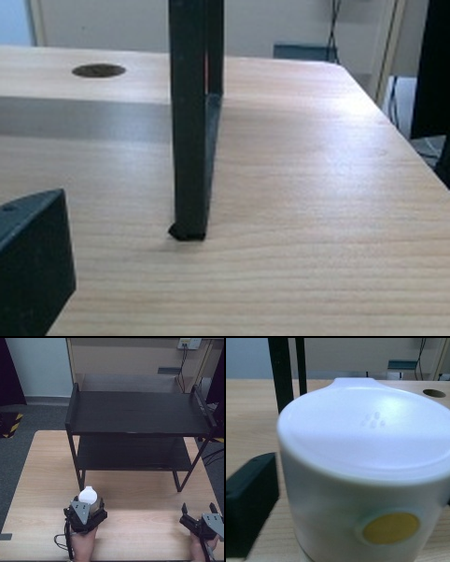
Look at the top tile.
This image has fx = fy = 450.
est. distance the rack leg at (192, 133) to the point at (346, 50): 56.6 inches
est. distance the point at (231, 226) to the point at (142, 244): 2.1 inches
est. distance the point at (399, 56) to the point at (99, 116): 53.7 inches
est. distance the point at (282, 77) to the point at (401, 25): 43.5 inches
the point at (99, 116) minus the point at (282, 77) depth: -6.1 inches
